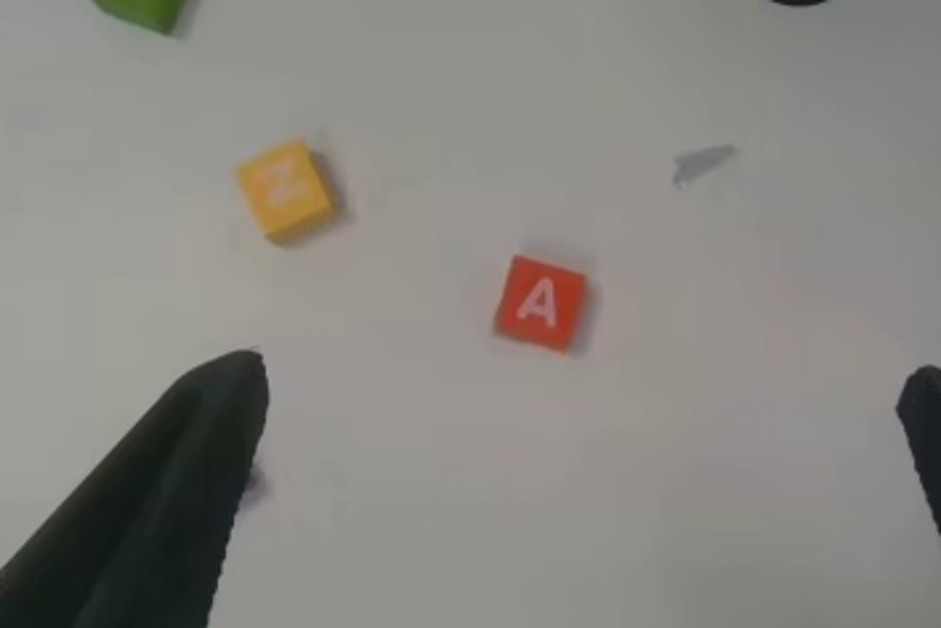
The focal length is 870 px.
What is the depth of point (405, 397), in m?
0.344
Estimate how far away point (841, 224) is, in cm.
34.9
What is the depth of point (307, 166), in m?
0.330
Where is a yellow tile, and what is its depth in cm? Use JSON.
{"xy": [283, 184], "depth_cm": 33.1}
